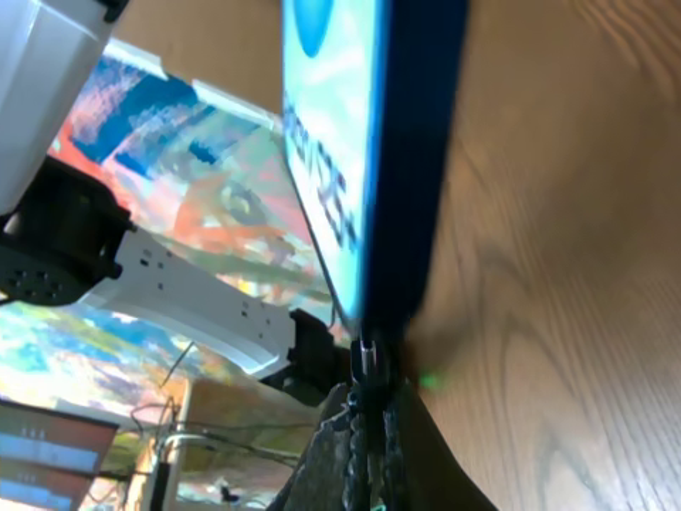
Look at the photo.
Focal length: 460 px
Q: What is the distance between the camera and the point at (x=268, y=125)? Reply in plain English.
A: 93.7 centimetres or so.
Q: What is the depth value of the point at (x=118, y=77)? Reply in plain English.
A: Maybe 85.9 centimetres.
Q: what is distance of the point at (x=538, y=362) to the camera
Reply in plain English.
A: Roughly 39.0 centimetres from the viewpoint.
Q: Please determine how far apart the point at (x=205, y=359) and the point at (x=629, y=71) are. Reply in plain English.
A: Roughly 142.3 centimetres.
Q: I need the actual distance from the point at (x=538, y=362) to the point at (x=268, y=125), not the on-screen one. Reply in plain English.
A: Somewhere around 72.4 centimetres.
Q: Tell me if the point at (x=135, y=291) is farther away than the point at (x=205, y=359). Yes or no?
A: no
